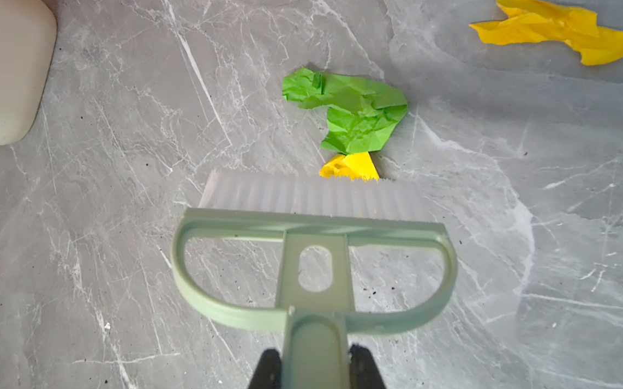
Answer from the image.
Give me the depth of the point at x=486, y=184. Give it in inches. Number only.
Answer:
9.3
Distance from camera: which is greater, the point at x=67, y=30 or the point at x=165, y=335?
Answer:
point at x=67, y=30
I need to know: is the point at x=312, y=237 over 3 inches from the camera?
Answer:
Yes
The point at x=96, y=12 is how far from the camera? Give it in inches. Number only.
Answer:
16.4
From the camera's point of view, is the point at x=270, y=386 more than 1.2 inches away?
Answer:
Yes
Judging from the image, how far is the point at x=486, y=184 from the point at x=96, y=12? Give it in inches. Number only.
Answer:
17.8
